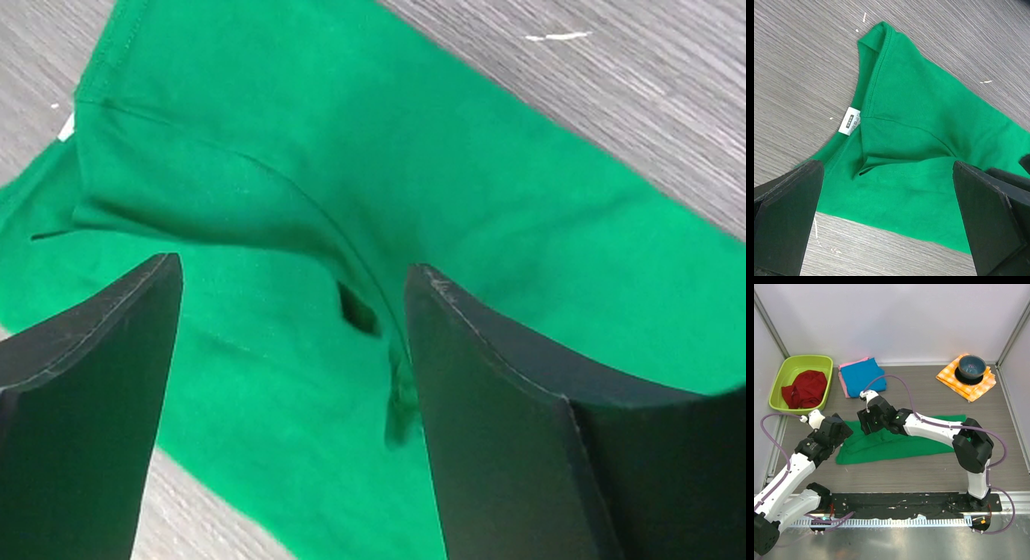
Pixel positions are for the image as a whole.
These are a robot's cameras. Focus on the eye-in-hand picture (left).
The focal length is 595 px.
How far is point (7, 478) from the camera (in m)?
0.06
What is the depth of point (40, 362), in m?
0.08
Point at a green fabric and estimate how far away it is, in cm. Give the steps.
Pixel: (269, 146)
Opposite edges: (218, 495), (496, 84)
Size in the image = √((496 - 218)² + (495 - 84)²) = 496 px
Real size ≈ 20.9 cm
Depth = focal length × real size / size in the image = 595 × 20.9 / 496 = 25.1 cm
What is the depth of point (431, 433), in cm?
12.0
